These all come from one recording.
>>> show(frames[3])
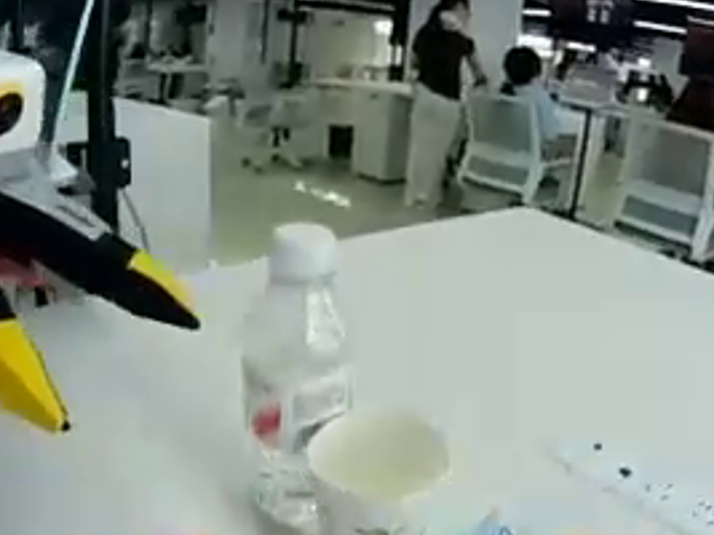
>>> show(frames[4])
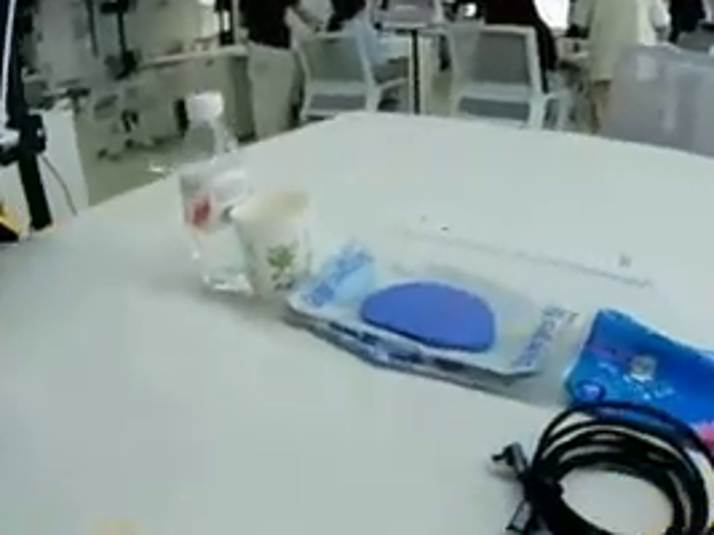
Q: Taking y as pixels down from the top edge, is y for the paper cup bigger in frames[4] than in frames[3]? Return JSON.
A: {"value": "no"}
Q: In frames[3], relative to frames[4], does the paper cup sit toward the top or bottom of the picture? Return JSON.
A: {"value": "bottom"}
